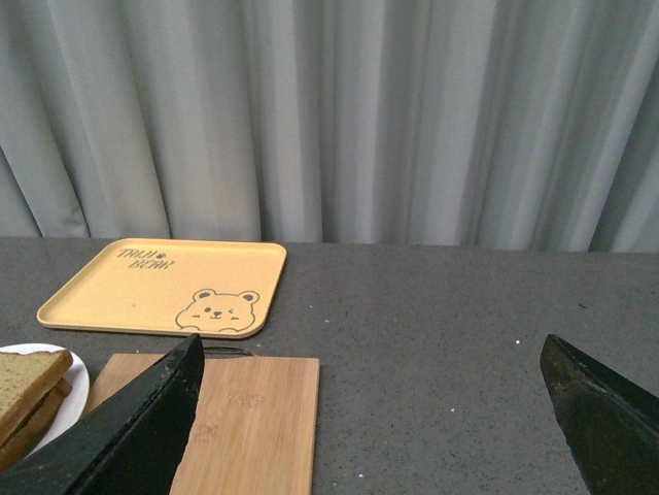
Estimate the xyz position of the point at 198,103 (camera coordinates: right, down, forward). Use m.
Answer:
(-0.195, -0.220, 0.603)

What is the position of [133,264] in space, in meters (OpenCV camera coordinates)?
(-0.324, 0.020, 0.672)

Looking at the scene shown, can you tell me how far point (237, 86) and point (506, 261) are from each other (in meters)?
0.510

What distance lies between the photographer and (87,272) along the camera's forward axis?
64.2 centimetres

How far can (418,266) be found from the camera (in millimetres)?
668

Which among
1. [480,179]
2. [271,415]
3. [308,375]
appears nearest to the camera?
[271,415]

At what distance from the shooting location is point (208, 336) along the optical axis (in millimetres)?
516

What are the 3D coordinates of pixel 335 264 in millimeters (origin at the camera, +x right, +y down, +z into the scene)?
(8, 20, 677)

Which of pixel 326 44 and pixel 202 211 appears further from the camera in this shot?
pixel 202 211

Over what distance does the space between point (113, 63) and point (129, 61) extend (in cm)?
2.3

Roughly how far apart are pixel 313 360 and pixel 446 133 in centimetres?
41.2

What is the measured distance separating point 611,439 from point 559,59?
2.089 ft

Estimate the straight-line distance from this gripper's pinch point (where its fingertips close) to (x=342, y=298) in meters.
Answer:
0.493

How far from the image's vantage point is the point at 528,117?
0.628 meters

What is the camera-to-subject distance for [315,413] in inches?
16.00

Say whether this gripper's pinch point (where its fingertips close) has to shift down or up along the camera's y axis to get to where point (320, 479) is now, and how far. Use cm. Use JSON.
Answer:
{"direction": "down", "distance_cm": 17.7}

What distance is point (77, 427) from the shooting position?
68 mm

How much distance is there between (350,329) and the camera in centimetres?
53.2

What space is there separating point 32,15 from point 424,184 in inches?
25.00

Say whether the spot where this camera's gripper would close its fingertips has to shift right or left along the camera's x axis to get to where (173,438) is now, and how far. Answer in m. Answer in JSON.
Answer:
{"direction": "left", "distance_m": 0.040}

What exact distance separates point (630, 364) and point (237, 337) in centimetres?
47.1

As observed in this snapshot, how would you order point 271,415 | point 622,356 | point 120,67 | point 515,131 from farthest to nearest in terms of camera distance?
point 515,131, point 120,67, point 622,356, point 271,415

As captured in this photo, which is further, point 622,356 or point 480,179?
point 480,179

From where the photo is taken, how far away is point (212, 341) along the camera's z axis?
0.514 metres

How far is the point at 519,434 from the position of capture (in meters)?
0.397

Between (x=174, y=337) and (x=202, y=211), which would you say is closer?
(x=174, y=337)

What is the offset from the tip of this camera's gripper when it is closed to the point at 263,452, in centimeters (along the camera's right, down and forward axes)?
(-6.9, 15.8, 26.9)
